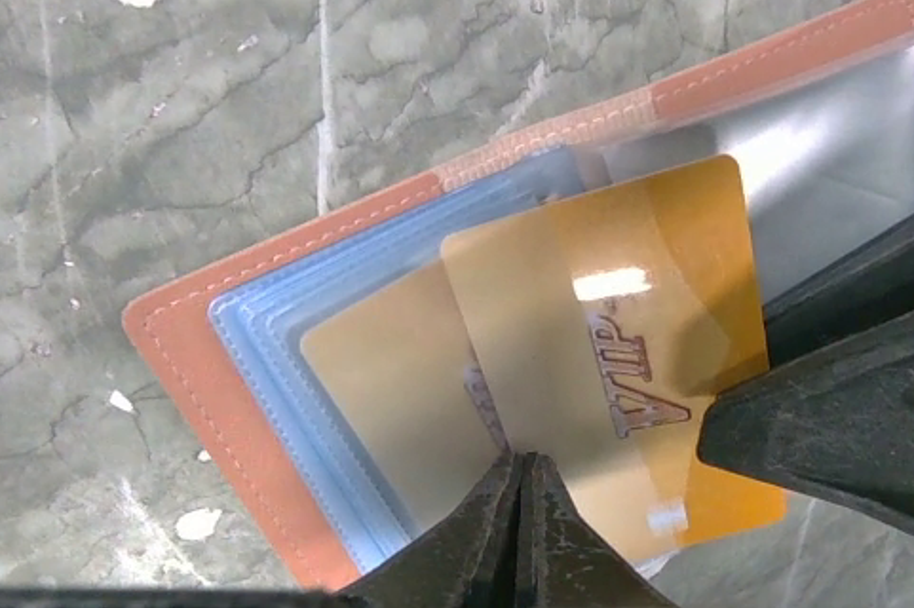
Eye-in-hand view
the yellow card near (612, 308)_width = 54mm
